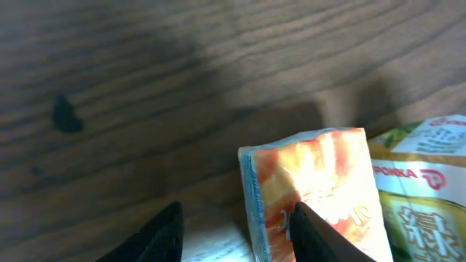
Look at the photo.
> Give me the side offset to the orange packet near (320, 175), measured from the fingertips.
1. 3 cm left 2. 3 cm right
2. 3 cm right
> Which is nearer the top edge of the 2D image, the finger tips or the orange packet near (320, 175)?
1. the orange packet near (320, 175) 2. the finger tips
1. the orange packet near (320, 175)
